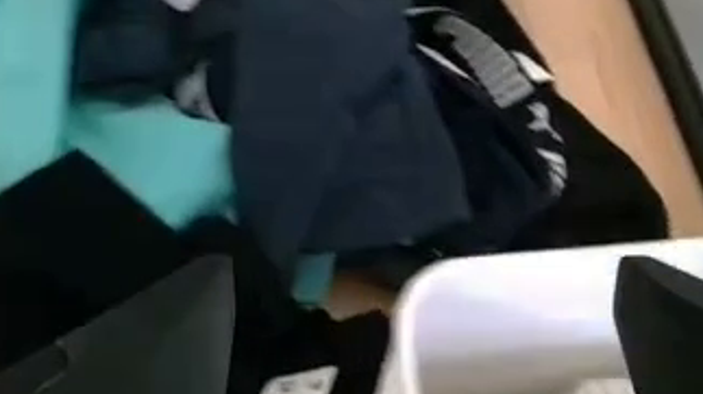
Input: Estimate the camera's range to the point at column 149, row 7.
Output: The camera is 39.2 cm from the point at column 149, row 7.
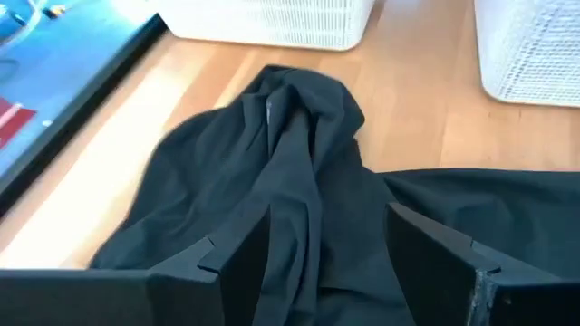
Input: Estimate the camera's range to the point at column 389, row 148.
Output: The camera is 25.9 cm from the point at column 389, row 148.
